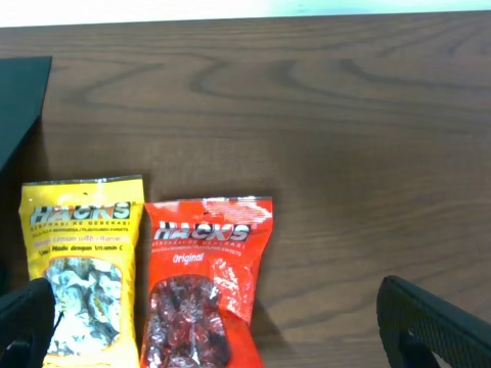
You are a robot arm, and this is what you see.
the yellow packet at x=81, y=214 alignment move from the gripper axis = left by 118 mm, down by 79 mm
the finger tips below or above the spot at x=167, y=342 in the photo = above
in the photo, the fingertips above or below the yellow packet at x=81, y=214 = below
